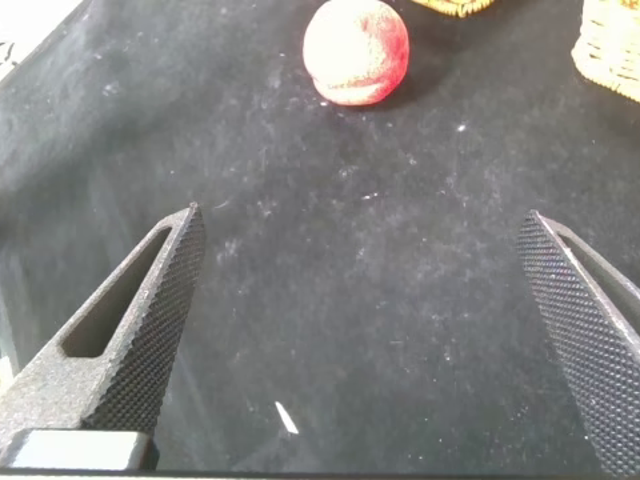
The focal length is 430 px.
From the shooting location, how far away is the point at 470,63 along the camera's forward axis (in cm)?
29.8

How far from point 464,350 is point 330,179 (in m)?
0.149

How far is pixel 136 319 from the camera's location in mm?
93

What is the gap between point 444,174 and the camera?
272 mm

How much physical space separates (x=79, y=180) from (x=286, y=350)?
1.049ft

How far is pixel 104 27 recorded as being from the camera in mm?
579

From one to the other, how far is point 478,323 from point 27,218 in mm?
467

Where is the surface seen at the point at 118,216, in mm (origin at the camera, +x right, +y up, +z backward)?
(-185, 21, -399)

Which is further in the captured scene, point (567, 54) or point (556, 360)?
point (567, 54)

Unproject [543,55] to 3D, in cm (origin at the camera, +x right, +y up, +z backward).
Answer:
(14.4, 11.9, -27.5)

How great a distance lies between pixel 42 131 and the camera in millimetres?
531

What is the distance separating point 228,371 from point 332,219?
0.121 m

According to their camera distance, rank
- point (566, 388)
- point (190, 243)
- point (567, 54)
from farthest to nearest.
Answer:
point (567, 54)
point (566, 388)
point (190, 243)

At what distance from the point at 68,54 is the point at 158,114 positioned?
263 mm

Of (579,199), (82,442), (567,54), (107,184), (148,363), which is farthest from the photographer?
(107,184)

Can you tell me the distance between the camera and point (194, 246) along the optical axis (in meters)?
0.127

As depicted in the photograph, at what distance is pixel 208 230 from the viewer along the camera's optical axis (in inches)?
13.52

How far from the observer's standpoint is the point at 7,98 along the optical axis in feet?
2.034

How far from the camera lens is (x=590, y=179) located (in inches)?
9.10

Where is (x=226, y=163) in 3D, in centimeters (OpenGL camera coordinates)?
(-7.9, 6.4, -36.7)

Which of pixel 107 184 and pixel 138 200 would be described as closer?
pixel 138 200

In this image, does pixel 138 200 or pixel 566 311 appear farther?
pixel 138 200
